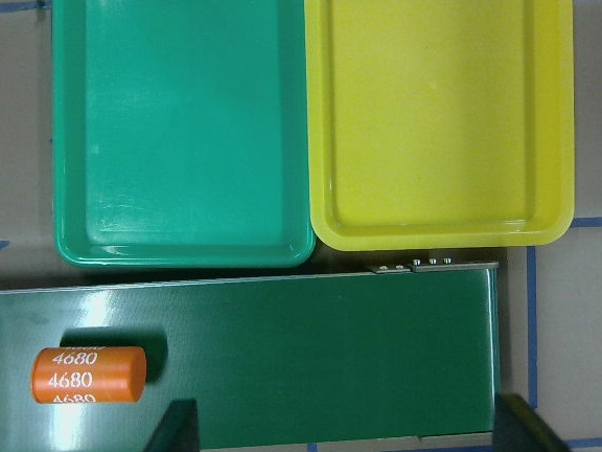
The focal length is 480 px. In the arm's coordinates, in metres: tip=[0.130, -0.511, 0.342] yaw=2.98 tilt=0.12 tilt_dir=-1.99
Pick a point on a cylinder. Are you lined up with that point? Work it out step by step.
Cylinder: pixel (68, 374)
Going straight down, the gripper lands at: (311, 305)
Offset right in the picture ≈ -0.205 m
Offset up in the picture ≈ -0.052 m
Picture right, in the arm's axes = (cos(yaw), sin(yaw)) = (cos(2.98), sin(2.98)) = (-0.987, 0.161)
Picture up, in the arm's axes = (-sin(yaw), cos(yaw)) = (-0.161, -0.987)
Move = offset right × picture right + offset up × picture up = -0.205 × (-0.987, 0.161) + (-0.052) × (-0.161, -0.987) = (0.211, 0.018) m
New position = tip + move = (0.130, -0.511) + (0.211, 0.018) = (0.341, -0.493) m
Distance to move = √(0.211² + 0.018²) = 0.212 m
Lined up (within 0.02 m)? 0.212 ≥ 0.02, so no
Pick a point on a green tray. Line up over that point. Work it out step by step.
Green tray: pixel (180, 75)
Going straight down, the gripper lands at: (311, 305)
Offset right in the picture ≈ -0.128 m
Offset up in the picture ≈ 0.227 m
Picture right, in the arm's axes = (cos(yaw), sin(yaw)) = (cos(2.98), sin(2.98)) = (-0.987, 0.161)
Picture up, in the arm's axes = (-sin(yaw), cos(yaw)) = (-0.161, -0.987)
Move = offset right × picture right + offset up × picture up = -0.128 × (-0.987, 0.161) + 0.227 × (-0.161, -0.987) = (0.090, -0.245) m
New position = tip + move = (0.130, -0.511) + (0.090, -0.245) = (0.220, -0.756) m
Distance to move = √(0.090² + (-0.245)²) = 0.261 m
Lined up to begin with (within 0.02 m)? 0.261 ≥ 0.02, so no
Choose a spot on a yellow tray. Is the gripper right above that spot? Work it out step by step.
Yellow tray: pixel (442, 80)
Going straight down, the gripper lands at: (311, 305)
Offset right in the picture ≈ 0.143 m
Offset up in the picture ≈ 0.225 m
Picture right, in the arm's axes = (cos(yaw), sin(yaw)) = (cos(2.98), sin(2.98)) = (-0.987, 0.161)
Picture up, in the arm's axes = (-sin(yaw), cos(yaw)) = (-0.161, -0.987)
Move = offset right × picture right + offset up × picture up = 0.143 × (-0.987, 0.161) + 0.225 × (-0.161, -0.987) = (-0.177, -0.199) m
New position = tip + move = (0.130, -0.511) + (-0.177, -0.199) = (-0.047, -0.710) m
Distance to move = √((-0.177)² + (-0.199)²) = 0.266 m
Lined up (within 0.02 m)? 0.266 ≥ 0.02, so no
